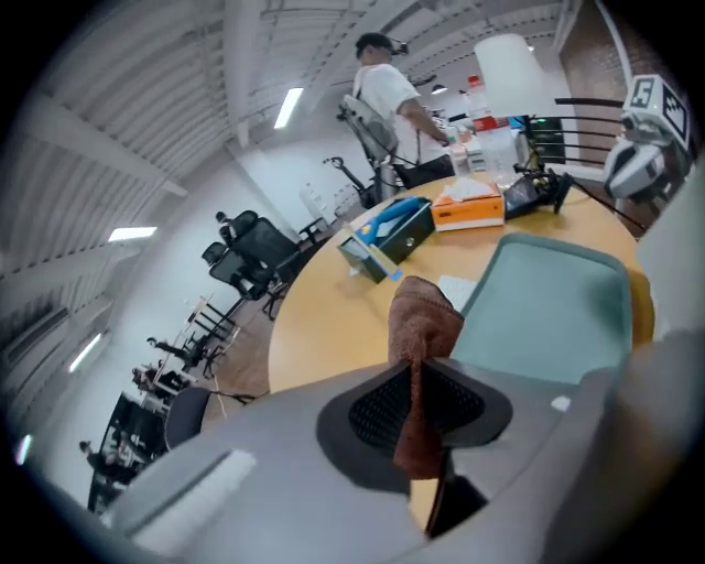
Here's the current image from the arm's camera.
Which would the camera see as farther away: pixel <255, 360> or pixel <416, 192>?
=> Pixel <255, 360>
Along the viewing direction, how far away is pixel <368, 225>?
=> 37.4 cm
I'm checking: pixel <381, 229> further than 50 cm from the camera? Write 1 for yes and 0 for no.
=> 0
